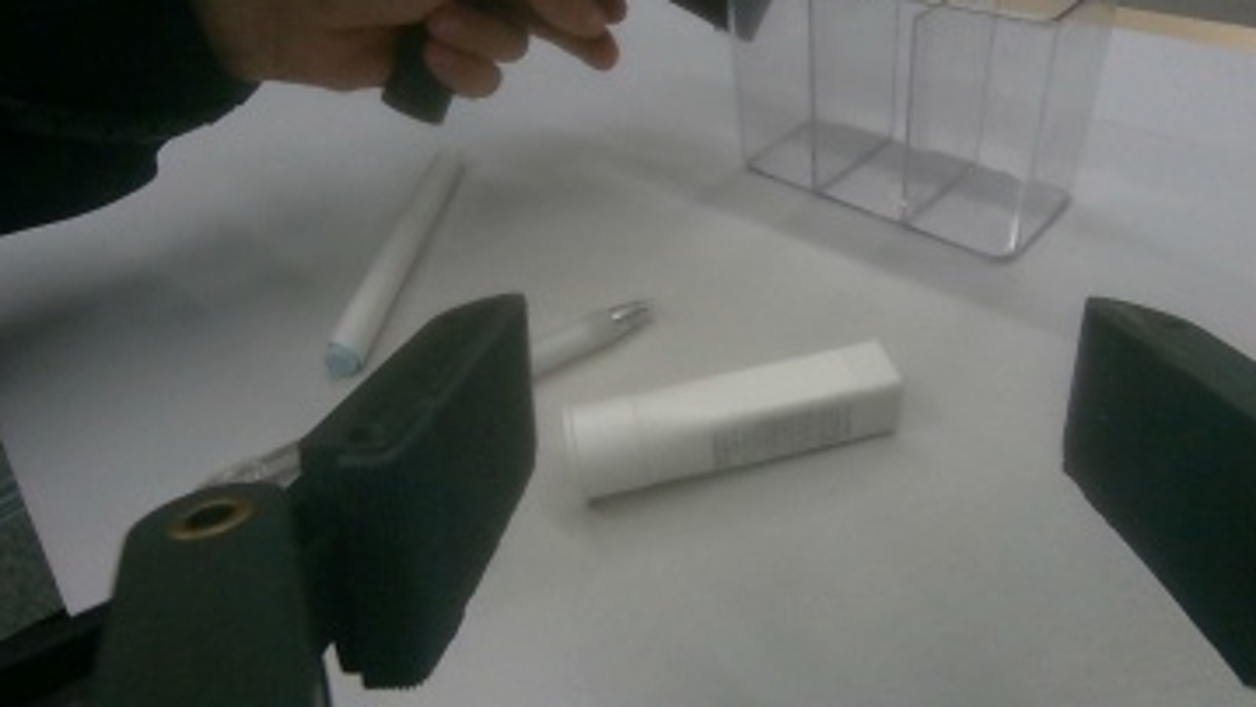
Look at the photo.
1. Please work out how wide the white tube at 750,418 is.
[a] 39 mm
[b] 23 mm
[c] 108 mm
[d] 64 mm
b
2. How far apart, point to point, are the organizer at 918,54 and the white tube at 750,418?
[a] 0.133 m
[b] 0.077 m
a
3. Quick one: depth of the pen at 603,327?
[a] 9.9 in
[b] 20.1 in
a
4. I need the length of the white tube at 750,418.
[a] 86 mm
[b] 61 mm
a
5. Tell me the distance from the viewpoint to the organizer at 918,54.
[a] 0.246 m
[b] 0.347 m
a
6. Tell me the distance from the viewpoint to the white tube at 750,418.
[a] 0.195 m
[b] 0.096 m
a
